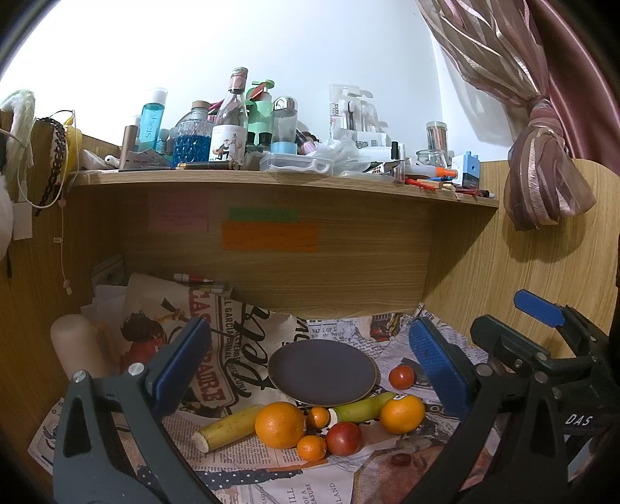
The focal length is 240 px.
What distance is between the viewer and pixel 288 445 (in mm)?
213

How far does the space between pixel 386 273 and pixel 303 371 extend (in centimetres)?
31.6

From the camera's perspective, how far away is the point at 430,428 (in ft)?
0.774

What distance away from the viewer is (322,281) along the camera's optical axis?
544 millimetres

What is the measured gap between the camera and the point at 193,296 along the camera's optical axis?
36.8 cm

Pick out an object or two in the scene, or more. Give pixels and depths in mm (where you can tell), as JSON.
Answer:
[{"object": "dark round plate", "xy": [321, 371], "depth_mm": 400}, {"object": "tied curtain", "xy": [543, 186]}, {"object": "yellow banana", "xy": [229, 427], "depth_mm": 221}, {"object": "pale cylinder", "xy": [76, 344]}, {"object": "red apple", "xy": [343, 438], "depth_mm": 218}, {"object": "tomato", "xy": [401, 377], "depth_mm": 344}]

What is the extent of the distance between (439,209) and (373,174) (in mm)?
342

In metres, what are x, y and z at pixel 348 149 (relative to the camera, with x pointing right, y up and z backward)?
(0.059, 0.155, -0.340)

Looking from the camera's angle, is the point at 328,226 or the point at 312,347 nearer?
the point at 312,347

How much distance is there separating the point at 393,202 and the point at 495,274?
0.952 ft

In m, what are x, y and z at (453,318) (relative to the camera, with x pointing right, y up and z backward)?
(0.341, -0.163, -0.476)

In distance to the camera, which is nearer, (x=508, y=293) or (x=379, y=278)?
(x=508, y=293)

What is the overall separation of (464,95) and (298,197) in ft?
1.742

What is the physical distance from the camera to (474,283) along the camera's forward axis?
0.422 m

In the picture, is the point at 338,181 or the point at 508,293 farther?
the point at 508,293

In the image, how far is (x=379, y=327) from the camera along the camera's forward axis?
1.891 ft

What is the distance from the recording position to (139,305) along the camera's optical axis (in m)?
0.327

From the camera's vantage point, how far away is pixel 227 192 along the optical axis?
46.0 cm
